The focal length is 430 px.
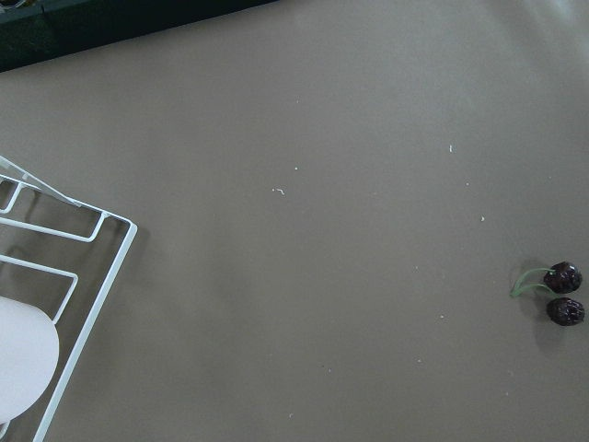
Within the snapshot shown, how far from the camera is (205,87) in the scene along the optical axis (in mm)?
407

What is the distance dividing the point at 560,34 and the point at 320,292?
36.5 cm

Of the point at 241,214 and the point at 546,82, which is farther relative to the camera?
the point at 546,82

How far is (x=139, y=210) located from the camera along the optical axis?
0.375 metres

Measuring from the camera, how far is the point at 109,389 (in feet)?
1.109

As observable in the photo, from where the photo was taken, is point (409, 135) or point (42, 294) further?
point (409, 135)

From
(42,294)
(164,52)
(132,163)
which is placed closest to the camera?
(42,294)

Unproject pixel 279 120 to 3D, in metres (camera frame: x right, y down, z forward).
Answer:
(-0.015, -0.097, 0.401)

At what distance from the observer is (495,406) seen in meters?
0.348

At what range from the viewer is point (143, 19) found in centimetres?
40.3

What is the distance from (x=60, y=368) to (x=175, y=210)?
0.509 feet

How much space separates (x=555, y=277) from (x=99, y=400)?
1.257 ft

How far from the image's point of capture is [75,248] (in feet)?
1.191

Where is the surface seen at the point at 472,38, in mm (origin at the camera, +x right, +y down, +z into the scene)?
(180, -188, 432)

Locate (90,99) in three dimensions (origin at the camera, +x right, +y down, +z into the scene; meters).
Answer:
(-0.190, -0.115, 0.398)

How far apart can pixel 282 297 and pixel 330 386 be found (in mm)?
81

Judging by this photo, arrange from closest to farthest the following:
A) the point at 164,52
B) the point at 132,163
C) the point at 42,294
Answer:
the point at 42,294, the point at 132,163, the point at 164,52

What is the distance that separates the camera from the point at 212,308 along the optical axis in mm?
357

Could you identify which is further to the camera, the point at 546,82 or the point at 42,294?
the point at 546,82

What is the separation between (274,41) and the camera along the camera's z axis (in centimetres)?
42.2

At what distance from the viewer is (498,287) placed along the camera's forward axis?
37.1 cm

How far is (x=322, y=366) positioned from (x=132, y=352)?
0.505 ft

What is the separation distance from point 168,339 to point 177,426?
67mm
